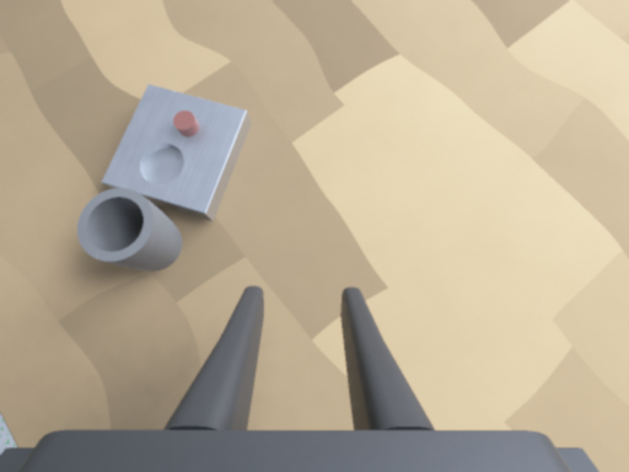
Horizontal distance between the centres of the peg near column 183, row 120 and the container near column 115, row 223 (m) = 0.075
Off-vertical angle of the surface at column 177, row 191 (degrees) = 90
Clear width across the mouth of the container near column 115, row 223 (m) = 0.029
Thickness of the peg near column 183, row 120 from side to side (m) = 0.013
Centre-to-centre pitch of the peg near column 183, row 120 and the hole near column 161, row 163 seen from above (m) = 0.028
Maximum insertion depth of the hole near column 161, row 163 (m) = 0.006
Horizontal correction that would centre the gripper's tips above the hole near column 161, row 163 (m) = 0.129
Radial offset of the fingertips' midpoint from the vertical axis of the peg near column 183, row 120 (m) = 0.138
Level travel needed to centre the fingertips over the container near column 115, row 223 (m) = 0.106
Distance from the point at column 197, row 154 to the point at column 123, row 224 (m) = 0.060
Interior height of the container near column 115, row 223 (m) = 0.042
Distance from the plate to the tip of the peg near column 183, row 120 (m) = 0.009
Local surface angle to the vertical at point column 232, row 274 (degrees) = 90
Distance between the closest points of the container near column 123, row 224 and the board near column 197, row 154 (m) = 0.007
